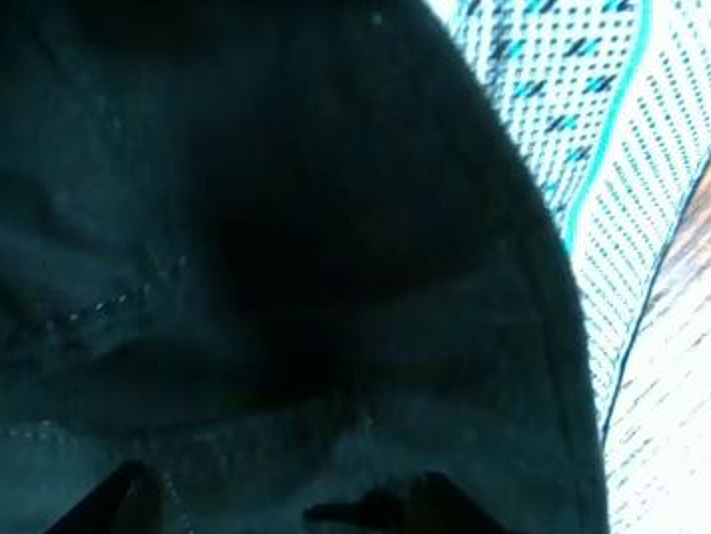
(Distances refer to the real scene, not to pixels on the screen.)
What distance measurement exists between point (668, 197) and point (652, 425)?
50 mm

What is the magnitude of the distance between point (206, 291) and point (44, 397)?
0.043 meters

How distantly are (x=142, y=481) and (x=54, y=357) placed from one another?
2.35 inches

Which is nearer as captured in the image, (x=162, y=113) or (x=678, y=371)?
(x=162, y=113)

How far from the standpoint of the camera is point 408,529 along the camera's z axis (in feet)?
0.314

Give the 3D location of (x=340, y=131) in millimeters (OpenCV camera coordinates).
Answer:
(-3, -26, 125)

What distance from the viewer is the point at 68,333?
0.132 m

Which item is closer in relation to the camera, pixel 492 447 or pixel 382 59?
pixel 382 59

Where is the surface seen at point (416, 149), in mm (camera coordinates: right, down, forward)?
(11, -23, 127)

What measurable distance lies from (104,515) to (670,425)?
122 millimetres

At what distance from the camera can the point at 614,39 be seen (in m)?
0.124

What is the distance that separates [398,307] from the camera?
0.445ft

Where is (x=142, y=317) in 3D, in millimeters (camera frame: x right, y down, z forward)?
(-45, 10, 133)

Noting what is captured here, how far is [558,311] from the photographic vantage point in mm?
138

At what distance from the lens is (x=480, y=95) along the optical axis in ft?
0.407

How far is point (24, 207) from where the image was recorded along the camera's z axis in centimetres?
12.6

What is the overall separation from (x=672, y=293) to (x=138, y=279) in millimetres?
110

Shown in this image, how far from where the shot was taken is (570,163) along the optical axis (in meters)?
0.130

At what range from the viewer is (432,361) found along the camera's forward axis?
0.138 meters

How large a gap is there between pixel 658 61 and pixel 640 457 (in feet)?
0.273
